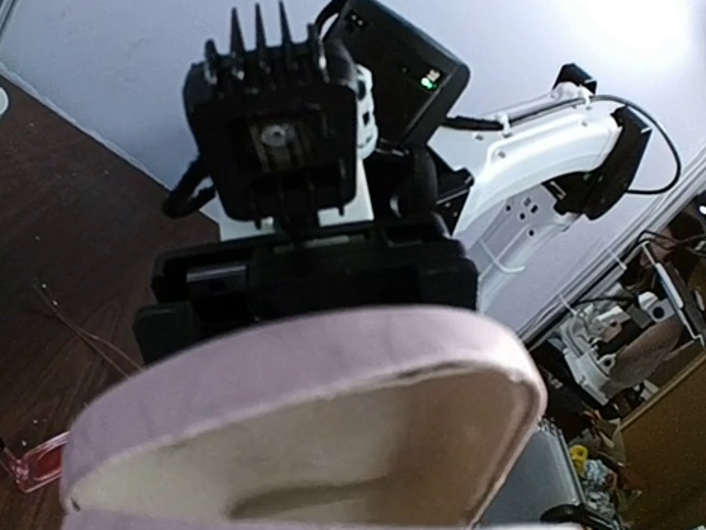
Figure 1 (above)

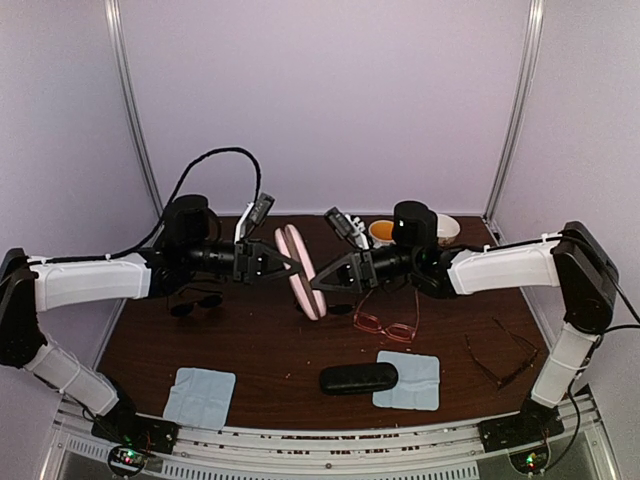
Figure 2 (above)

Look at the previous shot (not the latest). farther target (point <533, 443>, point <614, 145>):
point <533, 443>
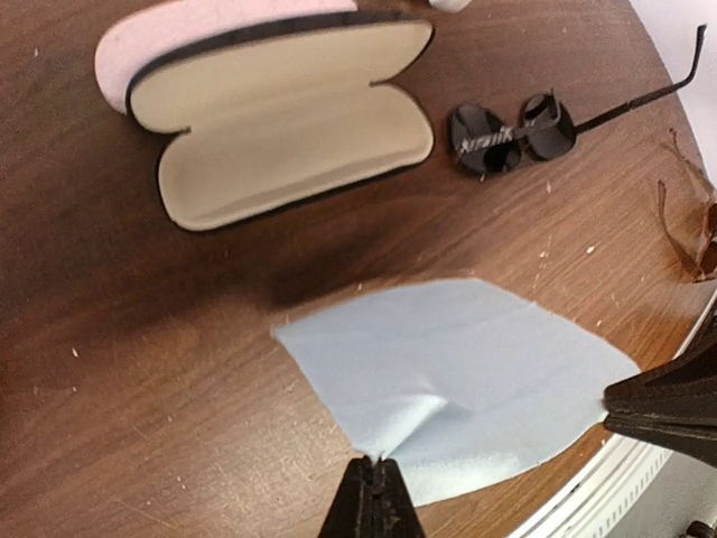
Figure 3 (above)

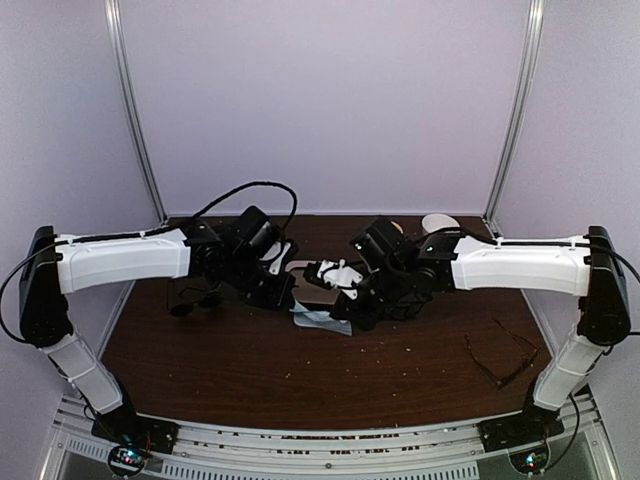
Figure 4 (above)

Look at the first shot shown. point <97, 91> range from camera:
26 inches
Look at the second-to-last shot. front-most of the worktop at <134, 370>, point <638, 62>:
the worktop at <134, 370>
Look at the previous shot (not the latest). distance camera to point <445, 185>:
9 inches
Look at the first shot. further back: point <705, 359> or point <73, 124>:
point <705, 359>
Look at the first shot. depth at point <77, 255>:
18 inches
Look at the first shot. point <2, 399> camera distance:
12 inches
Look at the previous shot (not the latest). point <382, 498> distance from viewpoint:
3 inches
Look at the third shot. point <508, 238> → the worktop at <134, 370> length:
10 inches
